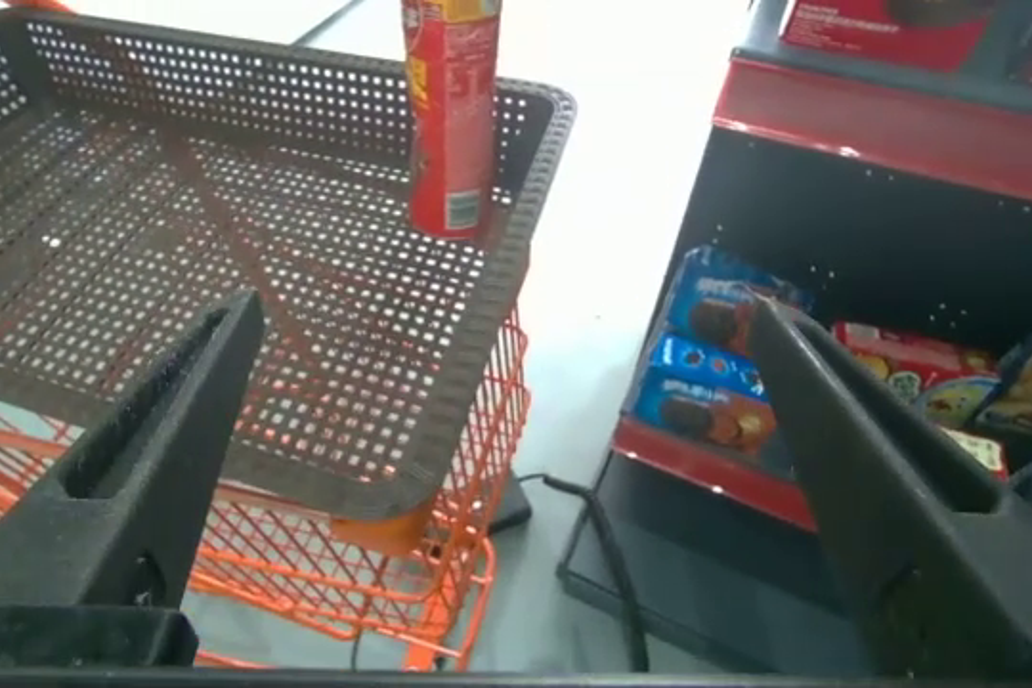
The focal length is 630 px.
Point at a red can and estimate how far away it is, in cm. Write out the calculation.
Pixel: (465, 180)
Edges: (415, 119), (492, 119)
Size in pixels = 492 − 415 = 77 px
Real size ≈ 4.8 cm
Depth = focal length × real size ÷ size in pixels = 630 × 4.8 ÷ 77 = 39.3 cm
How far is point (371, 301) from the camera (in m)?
0.44
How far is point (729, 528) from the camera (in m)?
1.04
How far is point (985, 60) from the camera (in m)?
0.35
